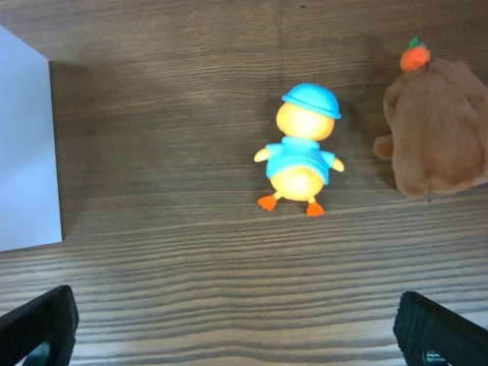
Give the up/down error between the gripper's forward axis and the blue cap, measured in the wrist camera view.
up by 2.1 cm
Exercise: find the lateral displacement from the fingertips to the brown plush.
right by 15.4 cm
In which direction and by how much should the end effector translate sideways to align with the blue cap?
right by 5.7 cm
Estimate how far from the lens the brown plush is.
24.2 cm
